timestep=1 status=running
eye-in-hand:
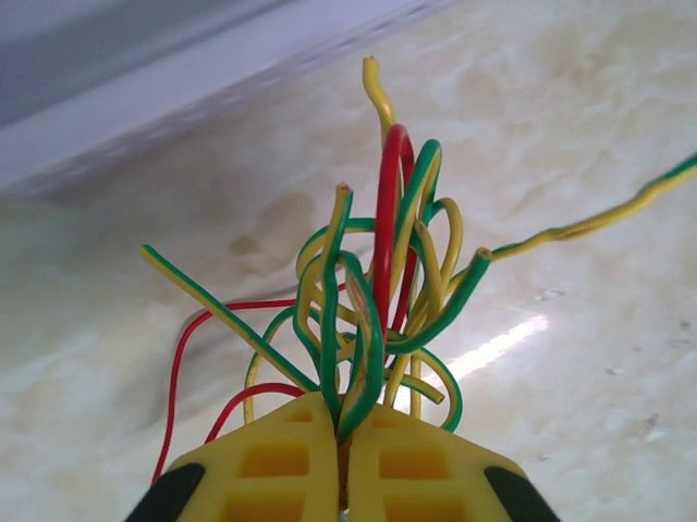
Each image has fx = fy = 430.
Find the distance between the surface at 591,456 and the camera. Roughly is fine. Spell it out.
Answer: Twenty-one centimetres
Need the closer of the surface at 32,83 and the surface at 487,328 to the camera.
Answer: The surface at 32,83
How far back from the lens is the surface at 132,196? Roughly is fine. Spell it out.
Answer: Seventeen centimetres
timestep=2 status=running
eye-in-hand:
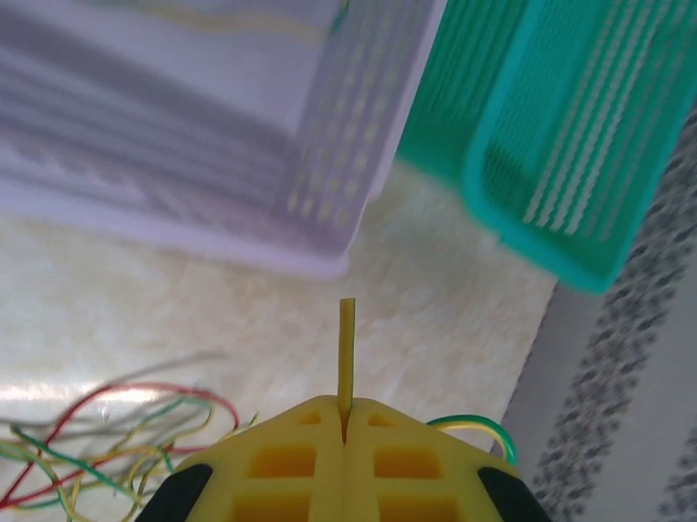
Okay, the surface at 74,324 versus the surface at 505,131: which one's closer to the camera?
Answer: The surface at 74,324
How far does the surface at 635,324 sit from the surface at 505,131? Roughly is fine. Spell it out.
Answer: Thirty-four centimetres
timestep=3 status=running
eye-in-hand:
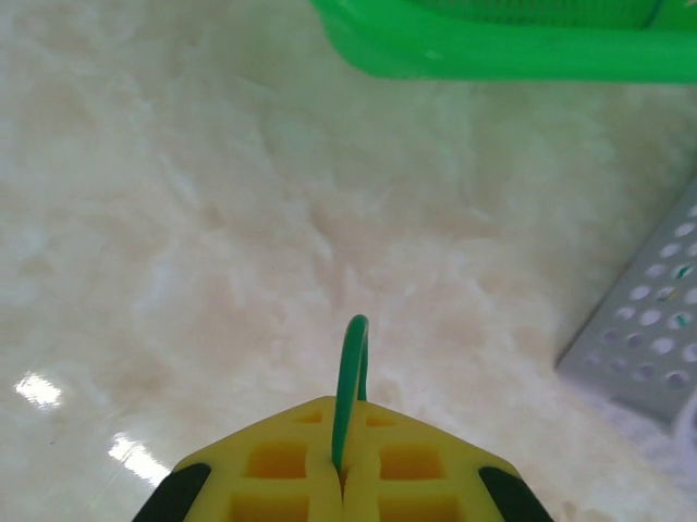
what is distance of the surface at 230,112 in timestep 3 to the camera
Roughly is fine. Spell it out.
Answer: Twenty centimetres
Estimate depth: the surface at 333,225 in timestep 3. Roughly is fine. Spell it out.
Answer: Twenty-one centimetres
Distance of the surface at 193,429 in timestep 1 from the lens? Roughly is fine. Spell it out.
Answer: Eighteen centimetres
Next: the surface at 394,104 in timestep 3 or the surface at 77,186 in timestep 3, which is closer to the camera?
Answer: The surface at 77,186 in timestep 3
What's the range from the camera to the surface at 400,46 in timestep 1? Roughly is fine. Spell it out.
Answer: Eighteen centimetres
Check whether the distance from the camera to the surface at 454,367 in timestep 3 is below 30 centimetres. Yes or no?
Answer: Yes
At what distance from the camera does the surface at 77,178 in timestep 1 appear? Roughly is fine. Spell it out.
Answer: Sixteen centimetres
